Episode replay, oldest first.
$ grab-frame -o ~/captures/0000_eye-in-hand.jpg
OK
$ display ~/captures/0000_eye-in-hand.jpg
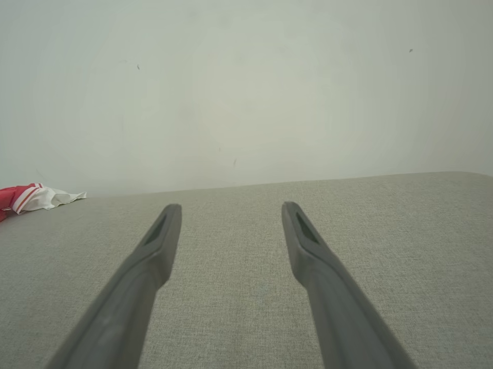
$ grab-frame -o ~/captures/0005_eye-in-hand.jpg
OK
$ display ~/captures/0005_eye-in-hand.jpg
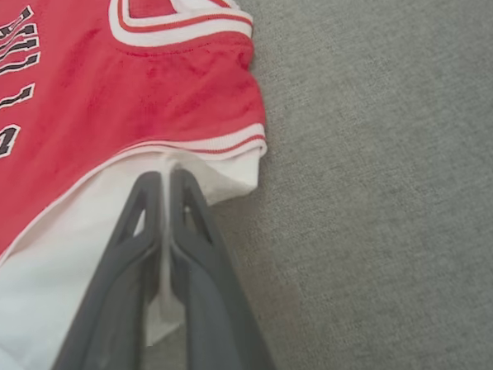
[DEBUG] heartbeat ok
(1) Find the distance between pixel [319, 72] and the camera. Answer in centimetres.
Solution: Around 19.7 cm.
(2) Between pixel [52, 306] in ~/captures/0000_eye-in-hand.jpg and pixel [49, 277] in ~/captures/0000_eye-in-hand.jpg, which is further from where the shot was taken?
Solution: It would be pixel [49, 277] in ~/captures/0000_eye-in-hand.jpg.
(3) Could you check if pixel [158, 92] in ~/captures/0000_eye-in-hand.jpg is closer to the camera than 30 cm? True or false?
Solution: false
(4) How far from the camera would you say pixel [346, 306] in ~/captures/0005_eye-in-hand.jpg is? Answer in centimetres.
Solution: Roughly 15.5 cm from the viewpoint.
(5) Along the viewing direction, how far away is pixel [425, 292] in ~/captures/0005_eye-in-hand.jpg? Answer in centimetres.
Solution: That's 15.2 cm.
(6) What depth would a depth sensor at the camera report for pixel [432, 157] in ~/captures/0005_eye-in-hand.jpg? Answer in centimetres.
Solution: The camera is 17.0 cm from pixel [432, 157] in ~/captures/0005_eye-in-hand.jpg.
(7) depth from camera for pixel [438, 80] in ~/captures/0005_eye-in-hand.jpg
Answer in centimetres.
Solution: Depth: 18.2 cm.
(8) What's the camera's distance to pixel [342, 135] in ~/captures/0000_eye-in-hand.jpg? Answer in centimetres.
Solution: I'd say 58.8 cm.
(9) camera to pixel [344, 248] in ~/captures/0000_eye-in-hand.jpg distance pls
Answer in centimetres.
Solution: The camera is 27.4 cm from pixel [344, 248] in ~/captures/0000_eye-in-hand.jpg.
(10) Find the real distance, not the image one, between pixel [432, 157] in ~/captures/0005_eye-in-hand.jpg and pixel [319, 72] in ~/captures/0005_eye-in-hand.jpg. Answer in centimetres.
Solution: Straight line: 6.3 cm.
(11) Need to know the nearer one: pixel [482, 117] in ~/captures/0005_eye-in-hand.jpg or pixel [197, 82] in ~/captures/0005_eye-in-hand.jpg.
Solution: Pixel [482, 117] in ~/captures/0005_eye-in-hand.jpg is in front.
